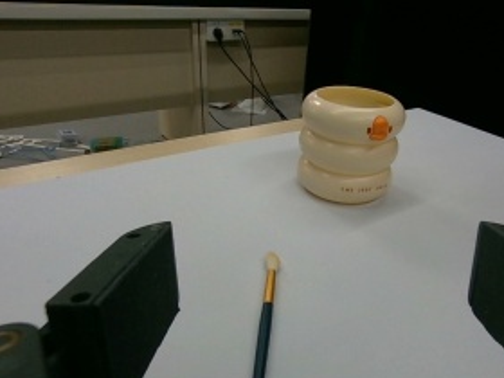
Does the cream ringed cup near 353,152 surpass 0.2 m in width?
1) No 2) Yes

1

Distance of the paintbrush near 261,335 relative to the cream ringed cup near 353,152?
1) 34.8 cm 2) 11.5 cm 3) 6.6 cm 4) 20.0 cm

4

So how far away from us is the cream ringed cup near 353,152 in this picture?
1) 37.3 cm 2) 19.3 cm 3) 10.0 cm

1

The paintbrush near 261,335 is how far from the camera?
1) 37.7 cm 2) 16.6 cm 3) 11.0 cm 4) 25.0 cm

4

